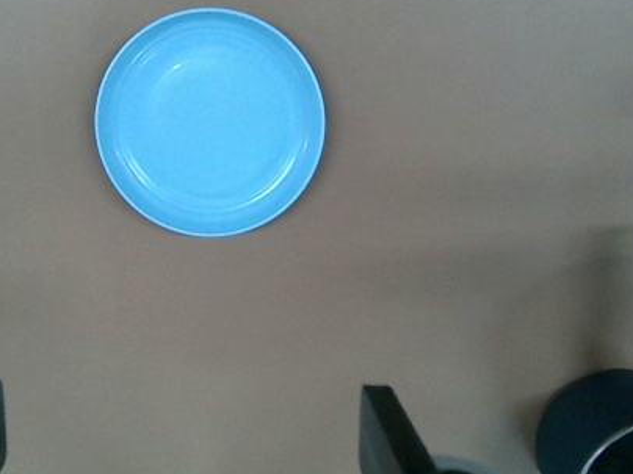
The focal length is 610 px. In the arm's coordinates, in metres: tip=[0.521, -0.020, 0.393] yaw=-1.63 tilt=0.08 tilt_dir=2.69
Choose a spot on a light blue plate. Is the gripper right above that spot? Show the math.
Light blue plate: at (209, 110)
Spot straight below the gripper: (225, 162)
Error right in the image: about -0.014 m
Error up in the image: about 0.047 m
Image right, in the arm's axes = (cos(yaw), sin(yaw)) = (cos(-1.63), sin(-1.63)) = (-0.059, -0.998)
Image up, in the arm's axes = (-sin(yaw), cos(yaw)) = (0.998, -0.059)
Move = error right * image right + error up * image up = -0.014 * (-0.059, -0.998) + 0.047 * (0.998, -0.059) = (0.048, 0.011) m
New position = tip + move = (0.521, -0.020) + (0.048, 0.011) = (0.569, -0.009) m
Distance to move = sqrt(0.048^2 + 0.011^2) = 0.049 m
Lined up (within 0.02 m)? 0.049 >= 0.02, so no
